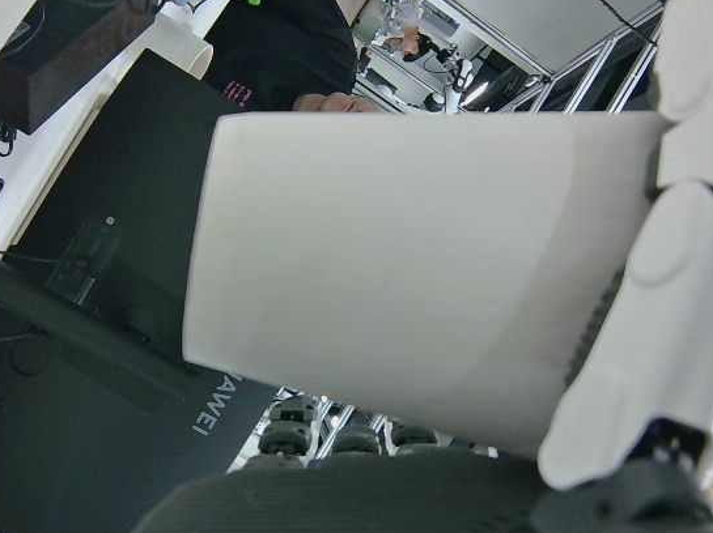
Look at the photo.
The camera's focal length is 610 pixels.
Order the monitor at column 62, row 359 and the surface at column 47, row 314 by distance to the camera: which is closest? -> The surface at column 47, row 314
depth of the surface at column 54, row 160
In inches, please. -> Approx. 33.1 inches
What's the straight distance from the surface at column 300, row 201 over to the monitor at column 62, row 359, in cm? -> Approx. 60.8 centimeters
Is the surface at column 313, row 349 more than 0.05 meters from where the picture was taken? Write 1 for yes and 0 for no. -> 1
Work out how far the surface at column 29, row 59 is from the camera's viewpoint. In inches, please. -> Approx. 20.9 inches
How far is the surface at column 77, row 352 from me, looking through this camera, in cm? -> Approx. 63.7 centimeters
